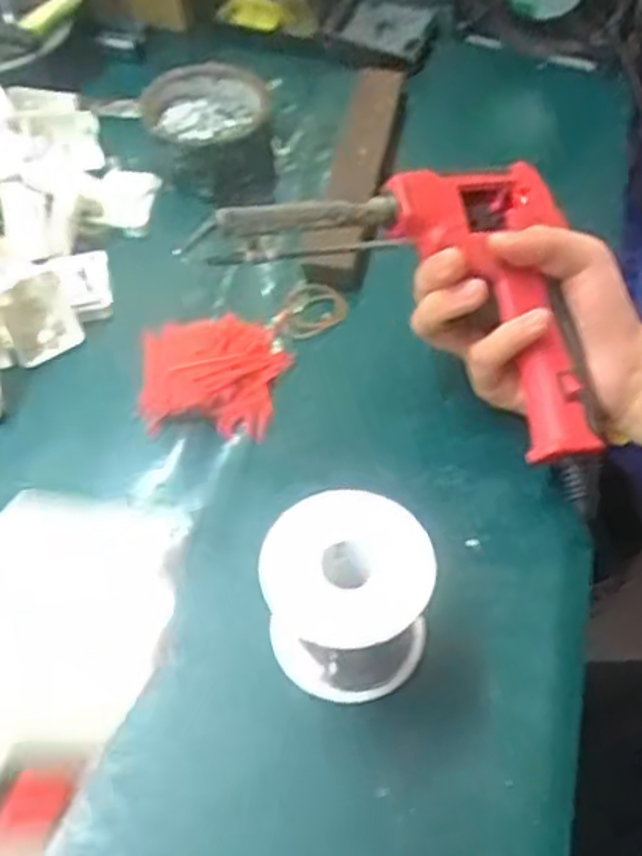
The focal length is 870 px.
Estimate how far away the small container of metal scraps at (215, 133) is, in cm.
56.9
